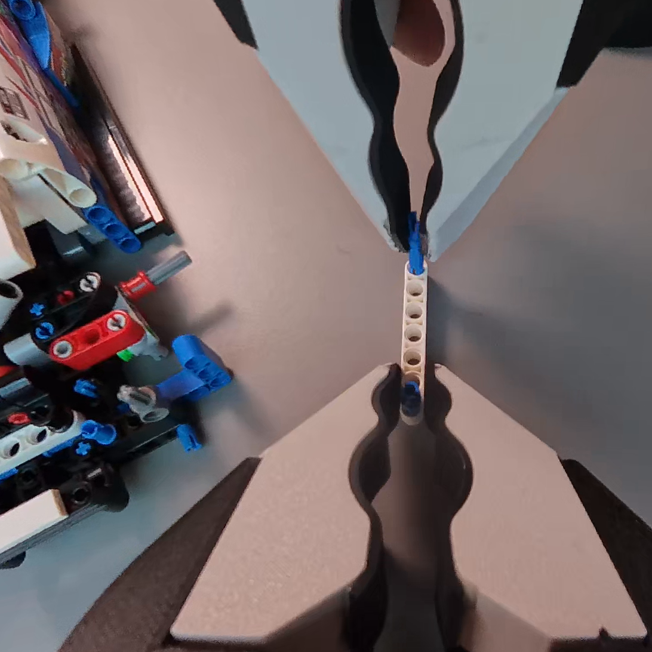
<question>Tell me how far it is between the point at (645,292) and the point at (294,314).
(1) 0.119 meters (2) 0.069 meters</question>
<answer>1</answer>
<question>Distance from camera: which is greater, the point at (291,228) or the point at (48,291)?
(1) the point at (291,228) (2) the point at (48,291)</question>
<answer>1</answer>
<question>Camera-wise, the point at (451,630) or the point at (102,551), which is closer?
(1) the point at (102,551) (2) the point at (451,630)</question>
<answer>2</answer>
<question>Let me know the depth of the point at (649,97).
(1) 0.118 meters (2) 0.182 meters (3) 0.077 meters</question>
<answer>2</answer>
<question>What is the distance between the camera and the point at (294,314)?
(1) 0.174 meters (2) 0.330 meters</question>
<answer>1</answer>
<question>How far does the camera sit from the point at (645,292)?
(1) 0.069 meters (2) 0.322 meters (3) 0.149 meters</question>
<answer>3</answer>
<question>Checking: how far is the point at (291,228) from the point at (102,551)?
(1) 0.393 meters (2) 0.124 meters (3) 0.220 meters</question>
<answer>2</answer>
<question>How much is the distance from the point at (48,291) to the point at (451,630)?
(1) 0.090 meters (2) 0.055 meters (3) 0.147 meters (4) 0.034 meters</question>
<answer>3</answer>
